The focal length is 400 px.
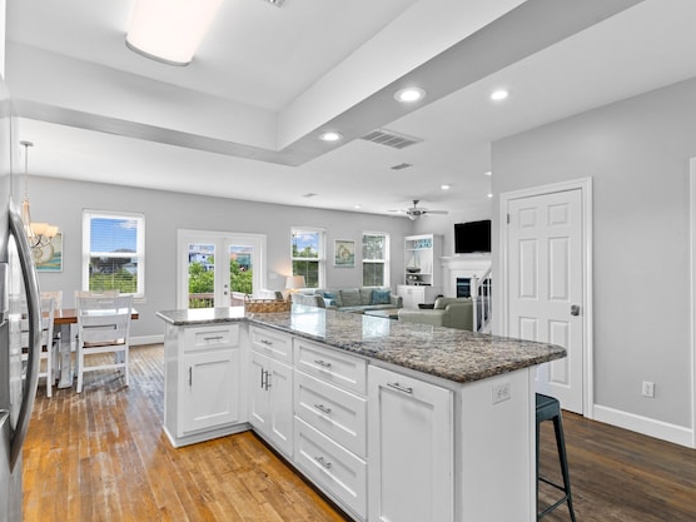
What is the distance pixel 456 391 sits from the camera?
55.4 inches

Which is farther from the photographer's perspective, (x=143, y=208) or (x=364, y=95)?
(x=143, y=208)

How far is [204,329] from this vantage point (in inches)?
114

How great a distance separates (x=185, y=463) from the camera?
257 cm

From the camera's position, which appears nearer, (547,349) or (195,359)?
(547,349)

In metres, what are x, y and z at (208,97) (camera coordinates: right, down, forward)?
(-1.08, -1.27, 3.10)

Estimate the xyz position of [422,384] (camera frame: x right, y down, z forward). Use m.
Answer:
(0.29, 0.48, 1.53)

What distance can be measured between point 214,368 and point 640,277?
3.38m

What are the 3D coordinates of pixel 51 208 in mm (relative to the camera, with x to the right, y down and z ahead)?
(-4575, -809, 6097)

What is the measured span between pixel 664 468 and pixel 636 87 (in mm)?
2687

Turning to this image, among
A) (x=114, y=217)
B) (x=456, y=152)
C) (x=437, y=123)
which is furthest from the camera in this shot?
(x=114, y=217)

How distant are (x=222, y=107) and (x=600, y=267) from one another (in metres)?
3.38

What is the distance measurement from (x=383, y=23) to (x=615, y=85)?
1937mm

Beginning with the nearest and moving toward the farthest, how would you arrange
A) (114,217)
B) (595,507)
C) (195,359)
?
(595,507) < (195,359) < (114,217)

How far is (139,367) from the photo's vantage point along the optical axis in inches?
203

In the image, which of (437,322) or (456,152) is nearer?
(456,152)

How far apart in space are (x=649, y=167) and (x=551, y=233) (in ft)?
2.83

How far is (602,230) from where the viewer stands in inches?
132

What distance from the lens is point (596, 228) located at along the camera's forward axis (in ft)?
11.1

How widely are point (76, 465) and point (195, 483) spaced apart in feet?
2.96

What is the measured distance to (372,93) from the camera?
240 centimetres

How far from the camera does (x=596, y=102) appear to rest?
10.7ft

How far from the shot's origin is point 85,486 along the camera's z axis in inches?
89.9
